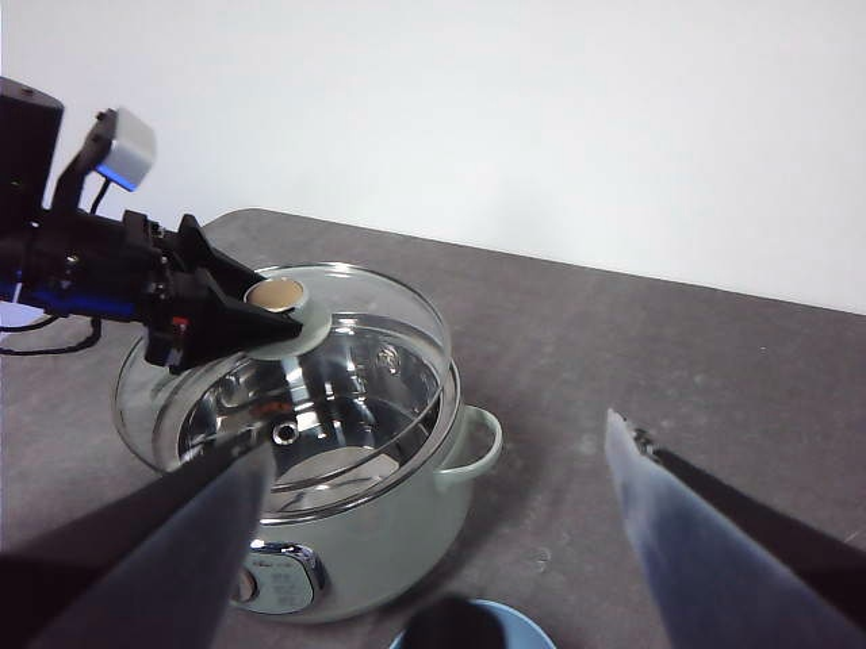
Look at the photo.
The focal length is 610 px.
the open steamer seen at x=391, y=540 in-plane fingertip correction:
left: 0.035 metres; down: 0.217 metres
the lid seen at x=325, y=364 lateral position vs fingertips:
left: 0.106 metres
the open steamer seen at x=391, y=540 offset from the jaw tips along pointing direction:
0.219 metres
depth to the lid seen at x=325, y=364:
0.548 metres
